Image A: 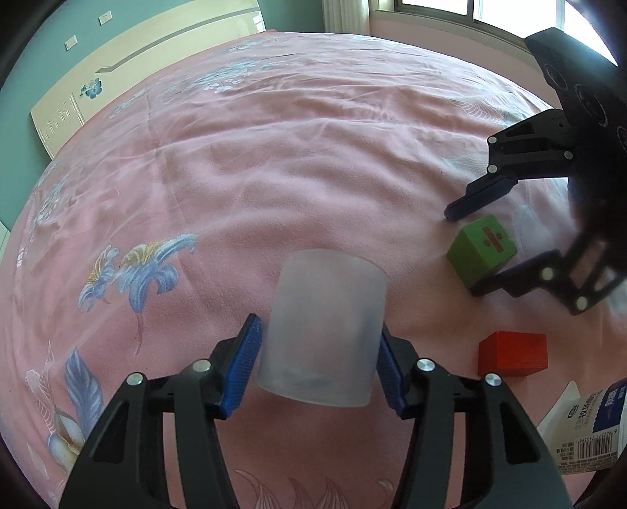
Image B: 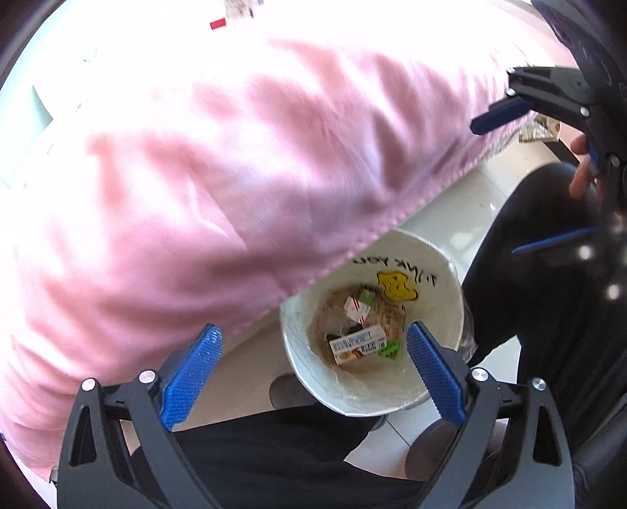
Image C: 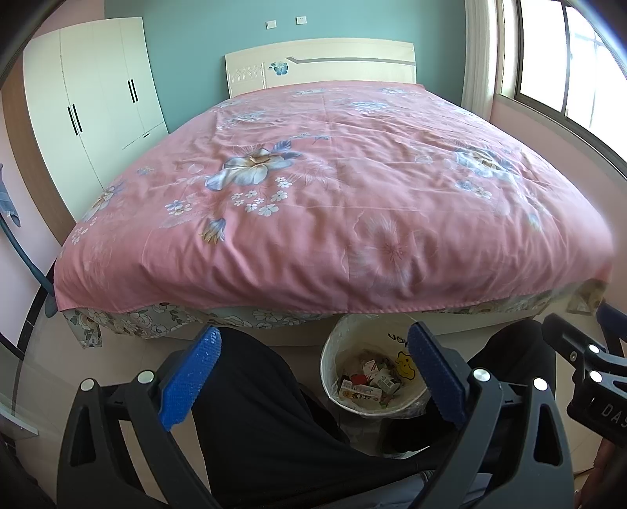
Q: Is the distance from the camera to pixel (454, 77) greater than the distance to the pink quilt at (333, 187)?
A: yes
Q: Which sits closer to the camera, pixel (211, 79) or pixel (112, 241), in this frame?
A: Pixel (112, 241) is the nearer one.
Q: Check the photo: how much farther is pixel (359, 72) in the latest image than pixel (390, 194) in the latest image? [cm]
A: It's 129.0 cm farther away.
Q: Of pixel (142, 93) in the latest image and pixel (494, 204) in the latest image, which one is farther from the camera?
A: Probably pixel (142, 93) in the latest image.
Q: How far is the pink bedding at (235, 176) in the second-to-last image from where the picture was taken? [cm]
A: That's 10.2 cm.
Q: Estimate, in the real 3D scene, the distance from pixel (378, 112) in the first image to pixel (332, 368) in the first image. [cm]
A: Around 25.8 cm, point to point.
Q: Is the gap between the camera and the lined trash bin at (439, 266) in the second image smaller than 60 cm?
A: yes
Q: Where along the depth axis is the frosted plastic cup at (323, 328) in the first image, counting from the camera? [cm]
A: Its depth is about 7.7 cm.
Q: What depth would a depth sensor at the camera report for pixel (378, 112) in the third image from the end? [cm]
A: Approximately 22.3 cm.
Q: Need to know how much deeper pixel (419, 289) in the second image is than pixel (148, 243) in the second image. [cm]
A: About 29.4 cm.
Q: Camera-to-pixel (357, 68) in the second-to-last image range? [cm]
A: Close to 10.4 cm.
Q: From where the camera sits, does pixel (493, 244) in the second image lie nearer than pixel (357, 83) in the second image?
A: no
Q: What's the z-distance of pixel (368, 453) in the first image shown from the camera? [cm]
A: The depth is 8.2 cm.
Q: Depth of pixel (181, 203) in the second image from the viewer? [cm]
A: Depth: 9.5 cm.
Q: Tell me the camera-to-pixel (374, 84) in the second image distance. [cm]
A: 11.1 cm from the camera.
